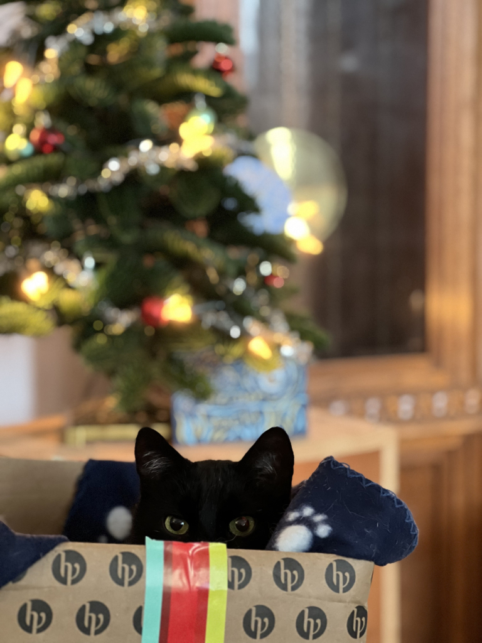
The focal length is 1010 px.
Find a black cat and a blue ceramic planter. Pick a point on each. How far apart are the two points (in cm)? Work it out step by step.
Black cat: pixel (213, 492), depth ~ 72.9 cm
Blue ceramic planter: pixel (243, 404), depth ~ 132.5 cm
Gap across the image ~ 2.8 cm
Depth gap = 132.5 - 72.9 = 59.6 cm
Straight-line distance = sqrt(gap across the image**2 + depth gap**2) = sqrt(2.8**2 + 59.6**2) = 59.7 cm
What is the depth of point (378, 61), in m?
1.91
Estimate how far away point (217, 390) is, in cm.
131.0
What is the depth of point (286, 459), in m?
0.70
